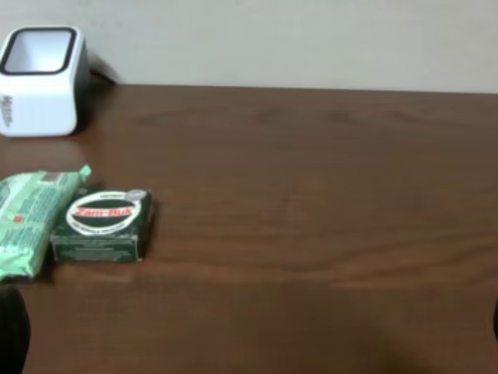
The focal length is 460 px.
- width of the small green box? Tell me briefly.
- Best guess: 6.4 centimeters.
